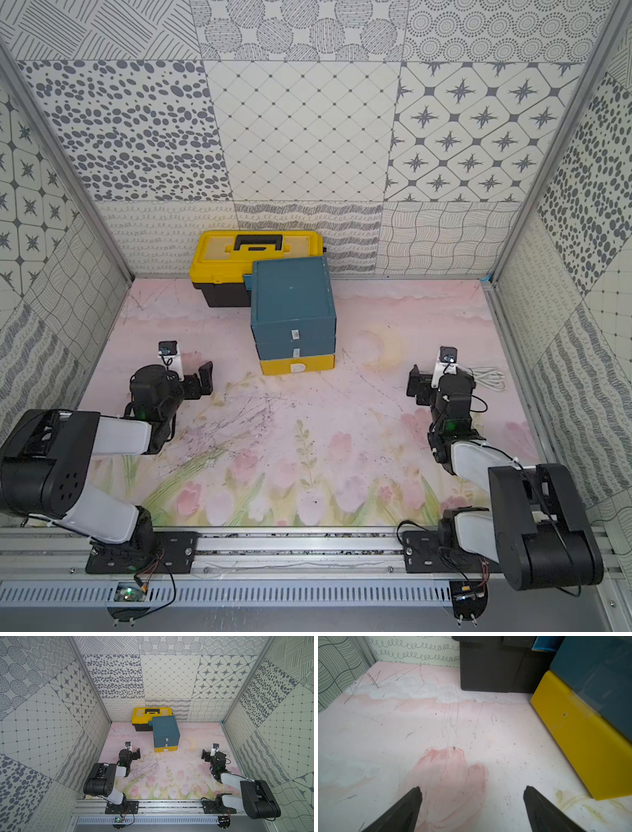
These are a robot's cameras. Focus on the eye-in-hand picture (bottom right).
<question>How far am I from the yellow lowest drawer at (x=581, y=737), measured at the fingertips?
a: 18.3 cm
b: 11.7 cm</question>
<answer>a</answer>
